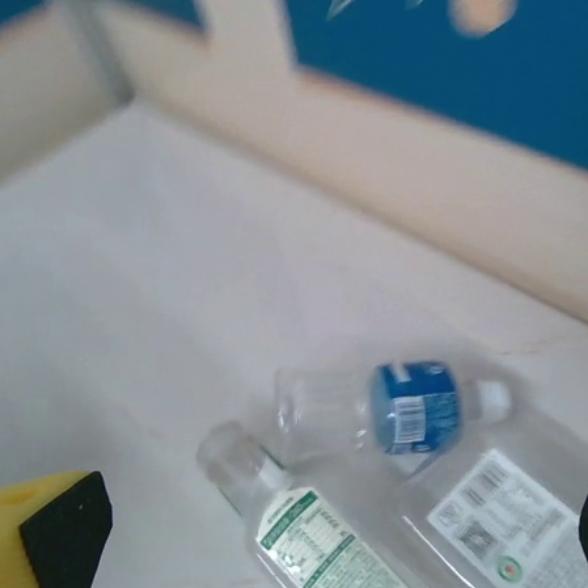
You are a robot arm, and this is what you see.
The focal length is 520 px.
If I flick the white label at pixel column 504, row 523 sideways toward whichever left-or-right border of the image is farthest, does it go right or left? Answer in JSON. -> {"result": "left"}
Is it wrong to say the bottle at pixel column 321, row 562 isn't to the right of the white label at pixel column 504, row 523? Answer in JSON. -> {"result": "no"}
